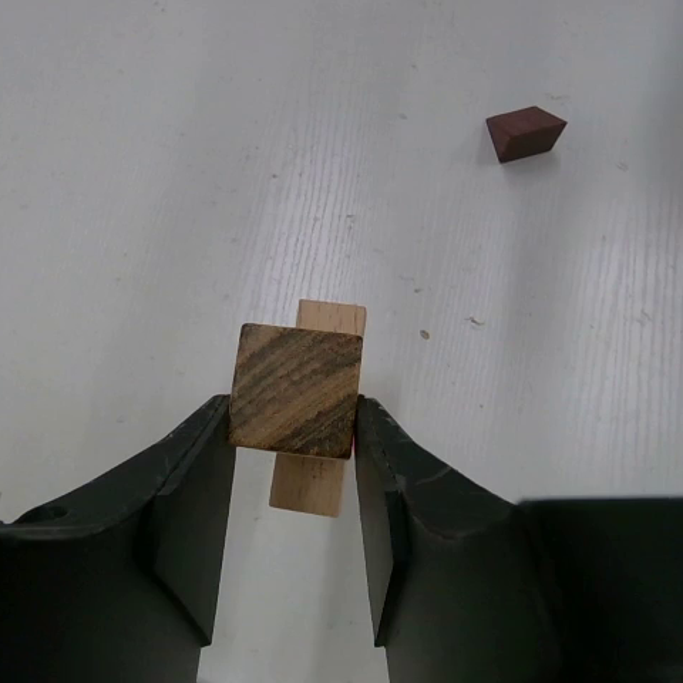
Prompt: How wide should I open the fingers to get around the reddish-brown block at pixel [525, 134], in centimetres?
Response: 2.5 centimetres

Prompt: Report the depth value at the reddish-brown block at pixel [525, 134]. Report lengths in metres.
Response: 0.289 metres

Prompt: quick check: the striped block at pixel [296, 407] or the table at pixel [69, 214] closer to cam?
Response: the striped block

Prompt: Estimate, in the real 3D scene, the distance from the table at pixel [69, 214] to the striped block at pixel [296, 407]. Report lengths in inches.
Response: 10.4 inches

